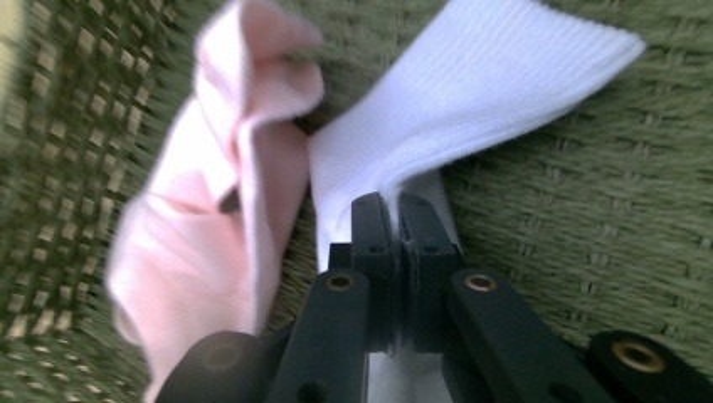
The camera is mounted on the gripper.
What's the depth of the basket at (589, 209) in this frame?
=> I'd say 13.0 centimeters.
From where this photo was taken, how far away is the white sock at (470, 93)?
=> Looks like 12.5 centimeters.
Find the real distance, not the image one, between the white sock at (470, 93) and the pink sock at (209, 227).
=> 10.7 centimeters or so.
